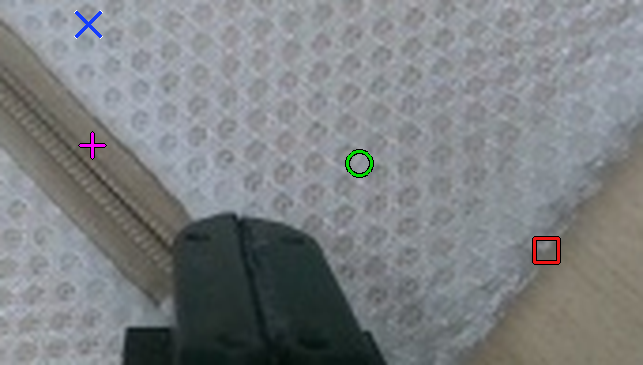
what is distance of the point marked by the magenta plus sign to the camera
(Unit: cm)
The camera is 11.5 centimetres from the point marked by the magenta plus sign.
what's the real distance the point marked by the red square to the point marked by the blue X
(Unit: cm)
Roughly 7.1 centimetres in a straight line.
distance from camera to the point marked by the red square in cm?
Roughly 11.2 centimetres from the viewpoint.
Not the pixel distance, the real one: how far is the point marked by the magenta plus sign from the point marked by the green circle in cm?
approx 3.8 centimetres
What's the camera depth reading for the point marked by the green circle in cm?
The point marked by the green circle sits about 11.3 centimetres away.
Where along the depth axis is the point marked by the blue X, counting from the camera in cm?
Close to 11.8 centimetres.
